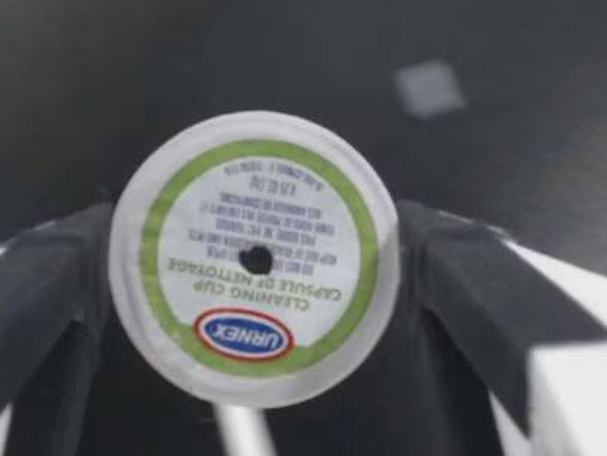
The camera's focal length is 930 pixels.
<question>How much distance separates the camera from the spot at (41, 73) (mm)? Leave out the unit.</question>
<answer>367</answer>
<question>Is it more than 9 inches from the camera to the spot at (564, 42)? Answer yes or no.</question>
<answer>Yes</answer>
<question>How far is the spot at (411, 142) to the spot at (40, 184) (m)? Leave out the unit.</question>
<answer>0.144</answer>
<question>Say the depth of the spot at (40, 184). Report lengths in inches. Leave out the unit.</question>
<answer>14.1</answer>
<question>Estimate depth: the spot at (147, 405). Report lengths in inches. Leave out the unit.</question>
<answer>13.2</answer>
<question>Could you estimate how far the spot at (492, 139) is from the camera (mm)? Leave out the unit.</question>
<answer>339</answer>
